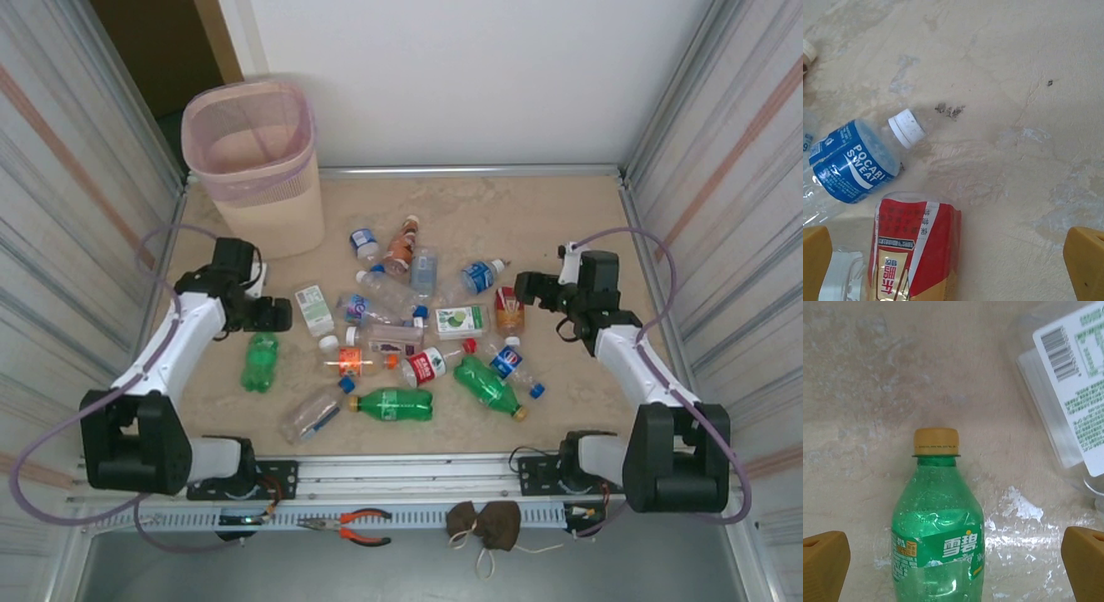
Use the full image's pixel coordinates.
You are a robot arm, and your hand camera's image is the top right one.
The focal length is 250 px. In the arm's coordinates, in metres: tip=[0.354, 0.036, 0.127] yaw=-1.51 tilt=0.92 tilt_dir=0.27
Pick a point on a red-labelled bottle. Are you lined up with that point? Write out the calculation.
Red-labelled bottle: at (915, 251)
Going straight down, the gripper lands at: (985, 250)
Offset right in the image ≈ -0.036 m
Offset up in the image ≈ -0.002 m
Image right, in the arm's axes = (cos(yaw), sin(yaw)) = (cos(-1.51), sin(-1.51)) = (0.061, -0.998)
Image up, in the arm's axes = (-sin(yaw), cos(yaw)) = (0.998, 0.061)
Move = offset right × image right + offset up × image up = -0.036 × (0.061, -0.998) + (-0.002) × (0.998, 0.061) = (-0.004, 0.036) m
New position = tip + move = (0.354, 0.036) + (-0.004, 0.036) = (0.350, 0.072) m
Length of the move = √((-0.004)² + 0.036²) = 0.036 m
Lined up (within 0.02 m)? 0.036 ≥ 0.02, so no
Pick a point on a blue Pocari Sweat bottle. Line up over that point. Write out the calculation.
Blue Pocari Sweat bottle: at (855, 163)
Going straight down, the gripper lands at: (985, 250)
Offset right in the image ≈ -0.089 m
Offset up in the image ≈ 0.061 m
Image right, in the arm's axes = (cos(yaw), sin(yaw)) = (cos(-1.51), sin(-1.51)) = (0.061, -0.998)
Image up, in the arm's axes = (-sin(yaw), cos(yaw)) = (0.998, 0.061)
Move = offset right × image right + offset up × image up = -0.089 × (0.061, -0.998) + 0.061 × (0.998, 0.061) = (0.055, 0.093) m
New position = tip + move = (0.354, 0.036) + (0.055, 0.093) = (0.409, 0.129) m
Length of the move = √(0.055² + 0.093²) = 0.108 m
Lined up already (within 0.02 m)? 0.108 ≥ 0.02, so no
